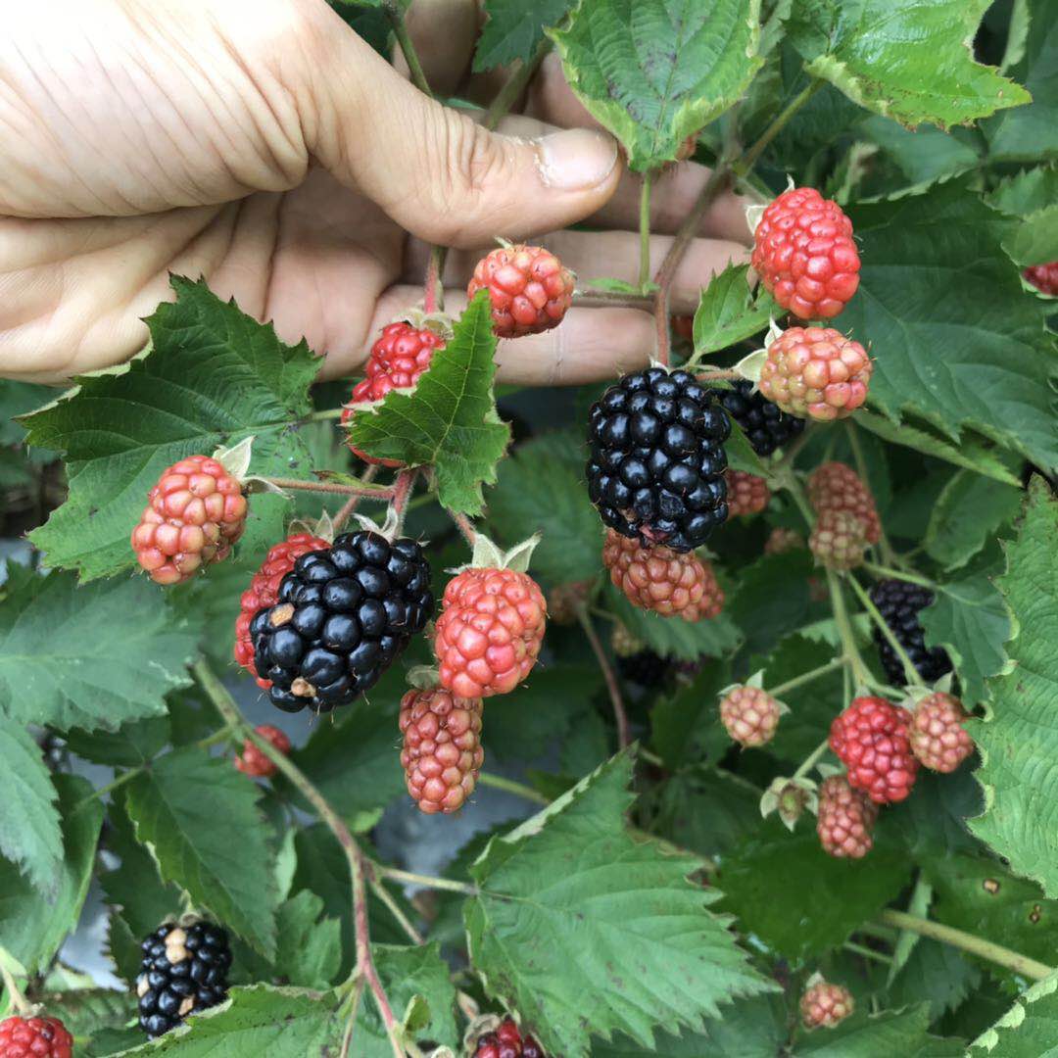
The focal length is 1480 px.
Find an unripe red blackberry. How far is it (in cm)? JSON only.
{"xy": [268, 592], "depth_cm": 25.6}
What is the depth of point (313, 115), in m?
0.297
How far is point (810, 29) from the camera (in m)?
0.283
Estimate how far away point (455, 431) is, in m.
0.256
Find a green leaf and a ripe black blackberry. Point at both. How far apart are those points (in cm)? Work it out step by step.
Green leaf: pixel (171, 424), depth ~ 28.4 cm
Ripe black blackberry: pixel (659, 458), depth ~ 25.2 cm
Gap in the image plane ~ 9.1 cm
Depth gap = 28.4 - 25.2 = 3.2 cm
Total distance = sqrt(gap in the image plane**2 + depth gap**2) = sqrt(9.1**2 + 3.2**2) = 9.6 cm
